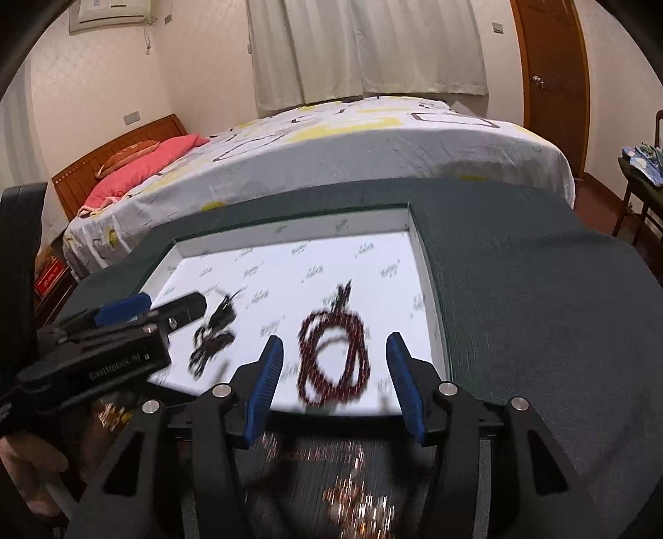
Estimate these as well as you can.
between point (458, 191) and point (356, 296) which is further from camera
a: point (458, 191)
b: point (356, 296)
a
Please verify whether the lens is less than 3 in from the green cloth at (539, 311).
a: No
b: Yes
a
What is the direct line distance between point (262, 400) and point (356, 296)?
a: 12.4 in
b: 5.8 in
b
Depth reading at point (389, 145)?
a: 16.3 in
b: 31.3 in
a
